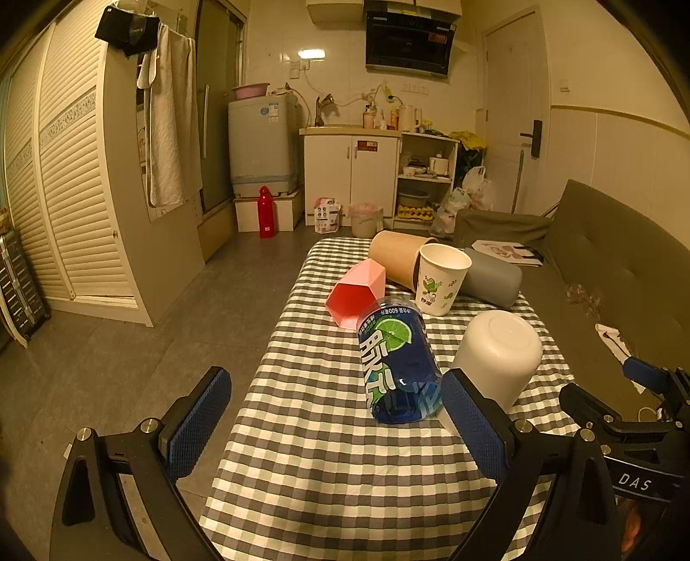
How much distance separates the camera from the pink cup at [355, 294]? Reply in plain English.

Close to 0.30 meters.

How much distance separates the camera from the brown cup at [399, 259]? Reply in plain English.

Close to 0.37 meters.

How much distance separates the camera from the washing machine at [263, 143]? Reply in plain English.

Close to 1.68 meters.

How much distance separates the camera from point [146, 373]? Reply in plain English.

Close to 0.83 meters.

How much distance separates the camera from the red bottle at [266, 212]? Reply in plain English.

Close to 1.88 meters.

How much distance separates the camera from point [227, 284]? Reply in plain English.

Close to 1.39 meters.

Report the depth value at point [435, 215]. Reply in plain English.

2.02 meters.

